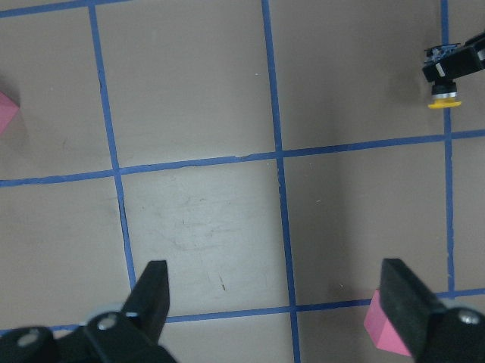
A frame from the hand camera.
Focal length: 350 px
**How far off is the pink cube at <384, 336> from the hand's fingertips in centimeters? Return JSON.**
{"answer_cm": 40.5}

